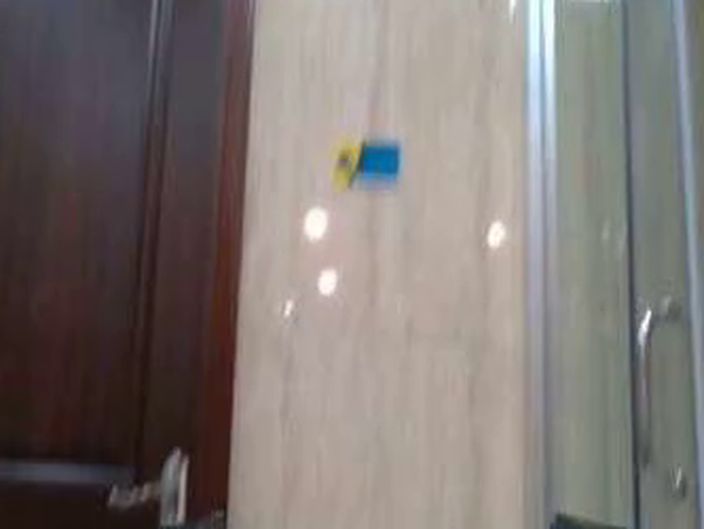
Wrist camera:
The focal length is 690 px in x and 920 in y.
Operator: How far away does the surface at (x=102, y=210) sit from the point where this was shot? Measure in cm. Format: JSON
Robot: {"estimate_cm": 128.4}
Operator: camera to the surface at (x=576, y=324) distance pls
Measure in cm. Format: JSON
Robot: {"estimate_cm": 114.2}
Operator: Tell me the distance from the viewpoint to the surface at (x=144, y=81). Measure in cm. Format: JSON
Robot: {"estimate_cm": 133.0}
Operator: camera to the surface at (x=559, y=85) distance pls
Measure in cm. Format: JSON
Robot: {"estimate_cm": 127.4}
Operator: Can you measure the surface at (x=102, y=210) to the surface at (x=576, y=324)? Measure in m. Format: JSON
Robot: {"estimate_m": 0.865}
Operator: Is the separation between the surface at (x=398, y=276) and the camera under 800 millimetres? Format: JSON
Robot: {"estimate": false}
